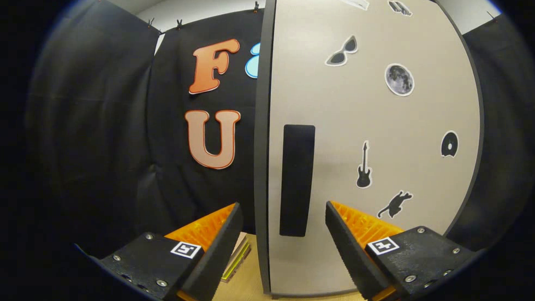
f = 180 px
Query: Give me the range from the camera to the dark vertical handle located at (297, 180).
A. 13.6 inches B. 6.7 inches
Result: B.
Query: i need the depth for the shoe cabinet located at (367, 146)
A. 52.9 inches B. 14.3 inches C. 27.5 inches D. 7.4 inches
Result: D.
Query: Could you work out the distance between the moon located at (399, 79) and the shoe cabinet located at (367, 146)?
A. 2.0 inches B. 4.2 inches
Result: B.
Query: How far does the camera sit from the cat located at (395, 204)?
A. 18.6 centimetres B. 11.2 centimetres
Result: A.
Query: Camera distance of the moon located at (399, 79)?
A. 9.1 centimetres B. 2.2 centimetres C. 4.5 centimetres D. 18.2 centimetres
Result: D.
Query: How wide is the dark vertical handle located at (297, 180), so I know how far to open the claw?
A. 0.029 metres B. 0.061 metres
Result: A.
